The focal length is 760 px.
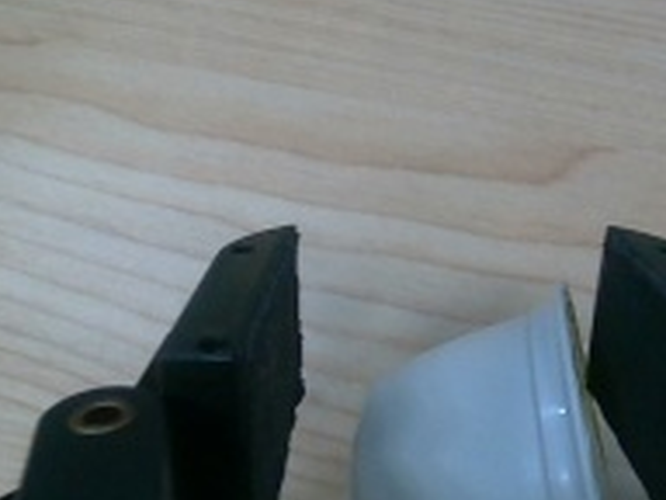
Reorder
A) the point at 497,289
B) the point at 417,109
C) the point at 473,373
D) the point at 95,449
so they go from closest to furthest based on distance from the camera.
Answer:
the point at 95,449 < the point at 473,373 < the point at 497,289 < the point at 417,109

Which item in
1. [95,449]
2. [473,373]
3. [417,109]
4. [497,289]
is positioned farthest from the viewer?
[417,109]

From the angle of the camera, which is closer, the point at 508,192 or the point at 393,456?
the point at 393,456

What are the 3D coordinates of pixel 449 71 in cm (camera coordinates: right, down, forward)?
(2.7, -4.1, 17.3)

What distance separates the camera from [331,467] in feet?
0.42

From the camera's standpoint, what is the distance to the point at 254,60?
0.18 meters

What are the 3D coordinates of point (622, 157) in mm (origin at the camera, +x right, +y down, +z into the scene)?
(61, -19, 156)

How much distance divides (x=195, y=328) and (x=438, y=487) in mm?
31

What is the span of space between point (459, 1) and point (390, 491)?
13.7 cm

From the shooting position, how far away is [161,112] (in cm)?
17.2

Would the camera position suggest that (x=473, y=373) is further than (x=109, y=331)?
No

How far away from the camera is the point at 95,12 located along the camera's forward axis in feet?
0.63

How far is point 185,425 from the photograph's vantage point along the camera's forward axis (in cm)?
7.3

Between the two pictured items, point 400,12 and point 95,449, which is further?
point 400,12

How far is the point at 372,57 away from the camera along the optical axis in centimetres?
17.7

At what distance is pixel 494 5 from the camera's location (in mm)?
184

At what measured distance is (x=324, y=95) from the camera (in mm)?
171

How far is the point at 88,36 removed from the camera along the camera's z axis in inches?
7.35

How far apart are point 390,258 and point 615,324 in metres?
0.06

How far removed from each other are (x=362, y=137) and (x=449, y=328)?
0.160ft

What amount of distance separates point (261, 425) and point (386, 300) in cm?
6.7

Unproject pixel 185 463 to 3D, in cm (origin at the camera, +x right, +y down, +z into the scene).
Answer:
(-1.4, 2.1, 7.4)
